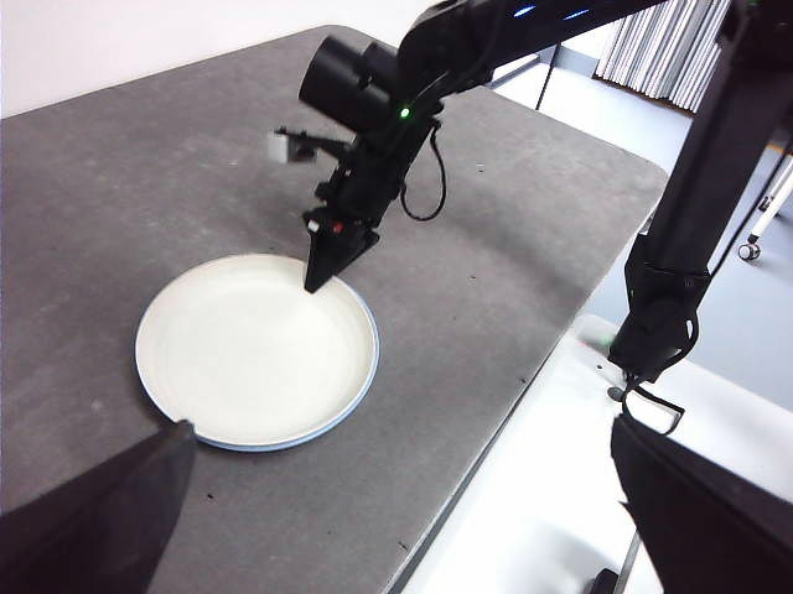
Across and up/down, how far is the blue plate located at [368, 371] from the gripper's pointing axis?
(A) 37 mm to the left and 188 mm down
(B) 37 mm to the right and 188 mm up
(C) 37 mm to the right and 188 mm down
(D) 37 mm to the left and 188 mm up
A
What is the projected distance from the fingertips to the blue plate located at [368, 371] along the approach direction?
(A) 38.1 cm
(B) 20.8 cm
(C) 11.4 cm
A
